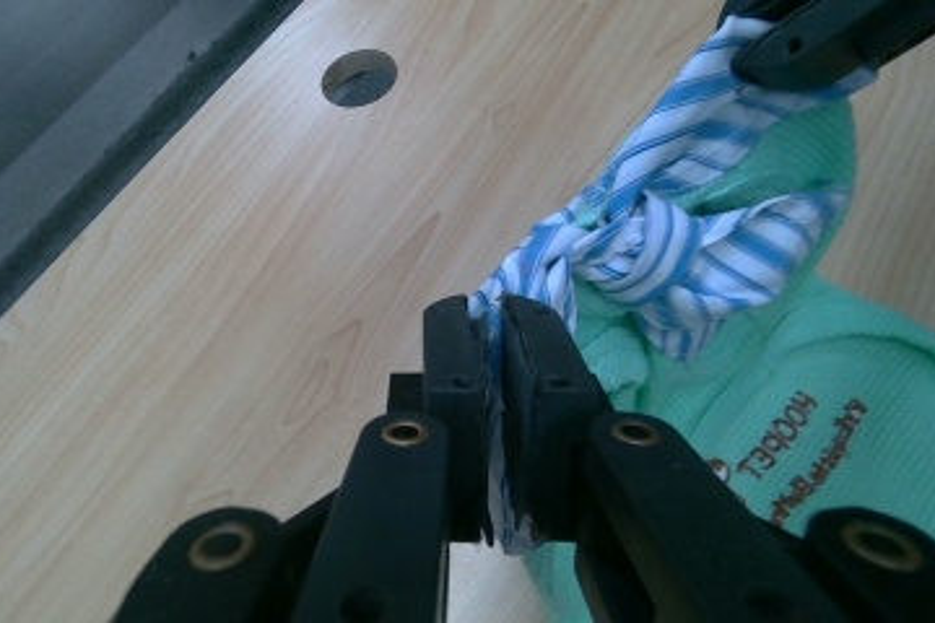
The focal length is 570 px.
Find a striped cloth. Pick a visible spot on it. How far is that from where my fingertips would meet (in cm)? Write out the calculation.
Where the fingertips would meet: pixel (474, 349), depth: about 11.4 cm
Striped cloth: pixel (686, 266), depth: about 10.7 cm
Forward = object depth - fingertip depth = 10.7 - 11.4 = -0.7 cm
Right of the fingertips: about 4.0 cm
Down from the fingertips: about -1.6 cm
Straight-line distance = sqrt(forward^2 + right^2 + down^2) = sqrt((-0.7)^2 + 4.0^2 + (-1.6)^2) = 4.4 cm
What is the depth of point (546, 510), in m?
0.077
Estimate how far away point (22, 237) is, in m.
1.089
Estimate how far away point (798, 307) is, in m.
0.231
